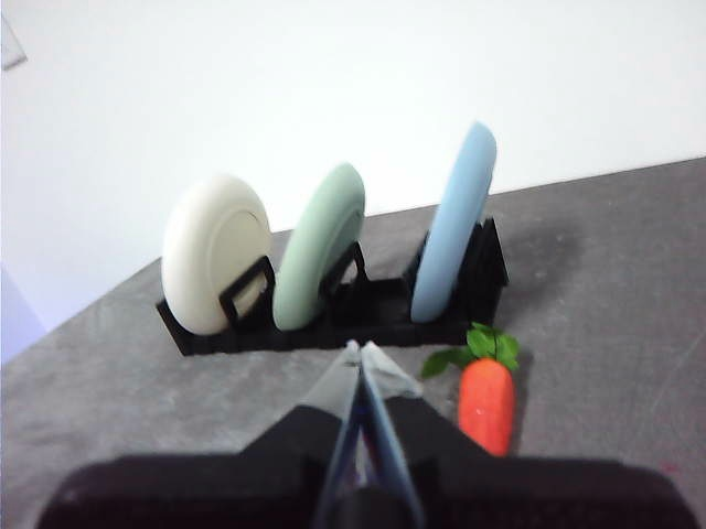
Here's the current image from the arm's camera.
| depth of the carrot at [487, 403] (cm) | 35.6 |
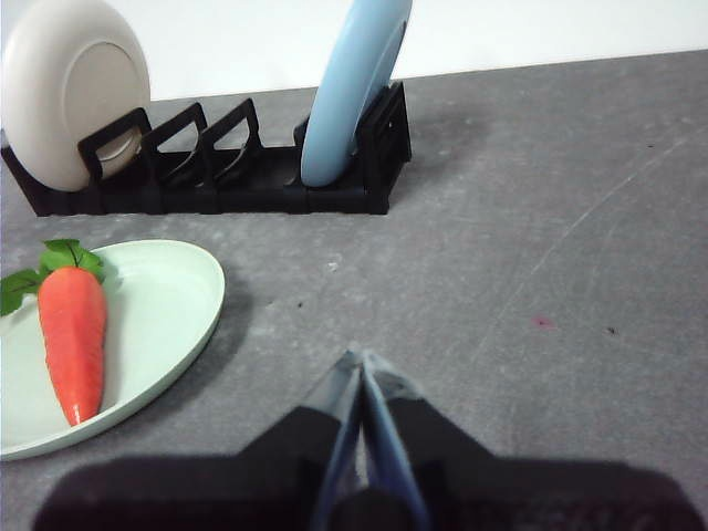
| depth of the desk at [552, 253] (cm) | 34.6 |
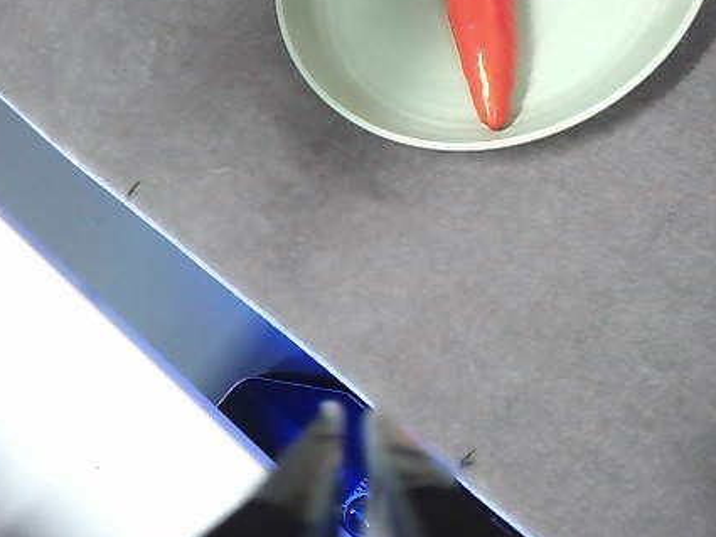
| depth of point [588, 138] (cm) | 33.7 |
